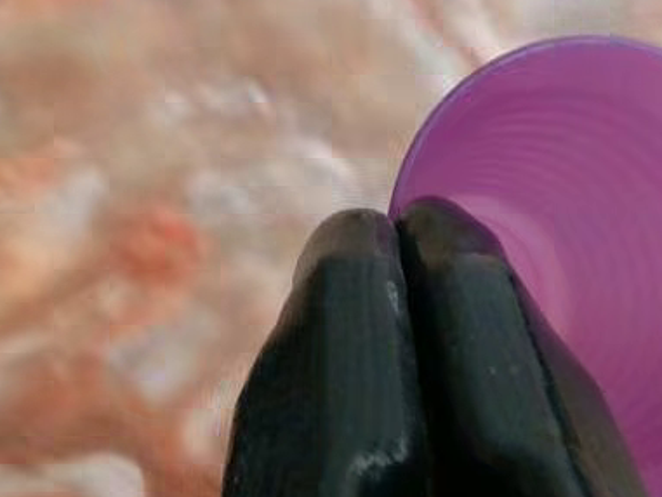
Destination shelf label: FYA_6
The purple cup at 645,258 — depth?
14.5cm
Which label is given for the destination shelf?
FYA_6
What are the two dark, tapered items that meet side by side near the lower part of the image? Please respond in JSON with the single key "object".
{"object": "gripper fingers"}
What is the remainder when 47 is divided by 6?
Five
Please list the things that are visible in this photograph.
Purple cup or bowl, gripper fingers, mottled surface
Give me the range from the camera to the surface at 383,101.
37.2cm
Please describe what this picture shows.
Two black gripper fingers are closed at the rim of a round purple cup or bowl, above a blurred surface mottled in orange, pink and white.
The surface at 219,214 further away than the surface at 461,341? (Y/N)
Y
How far does the purple cup at 645,258 sit from the surface at 461,341?
9.6cm
